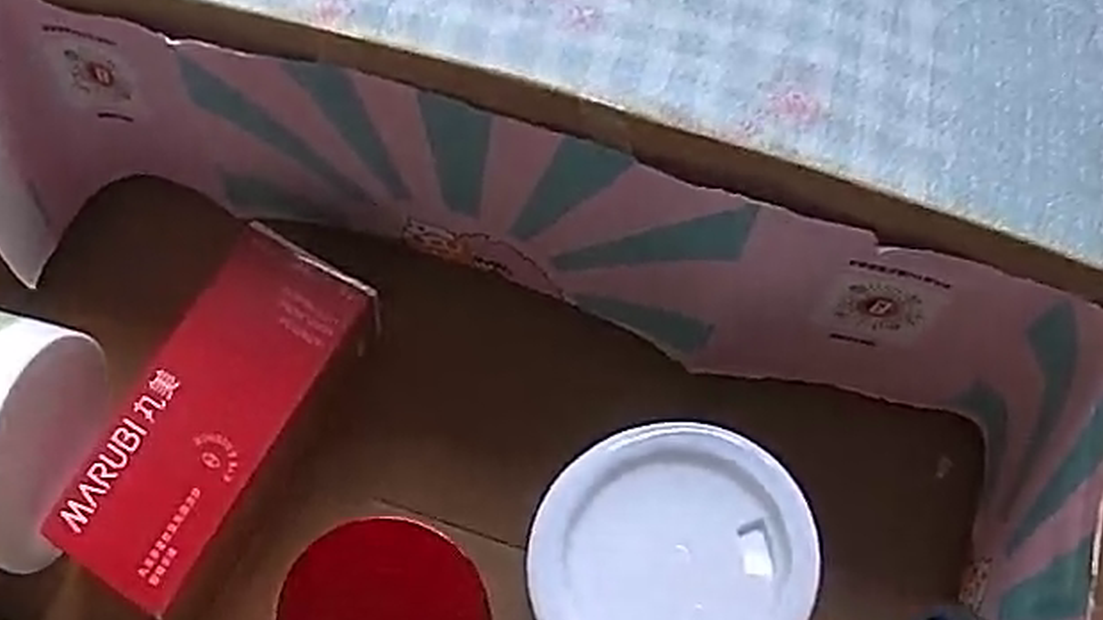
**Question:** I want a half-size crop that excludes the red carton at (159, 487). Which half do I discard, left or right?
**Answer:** left

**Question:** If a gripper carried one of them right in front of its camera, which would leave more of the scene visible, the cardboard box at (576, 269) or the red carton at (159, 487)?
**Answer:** the red carton

